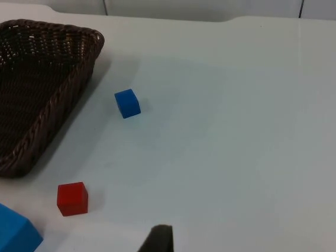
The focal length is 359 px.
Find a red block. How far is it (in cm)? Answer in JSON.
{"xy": [72, 198], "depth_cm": 42.4}
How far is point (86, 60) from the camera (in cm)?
54.9
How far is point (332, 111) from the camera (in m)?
0.546
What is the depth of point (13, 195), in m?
0.465
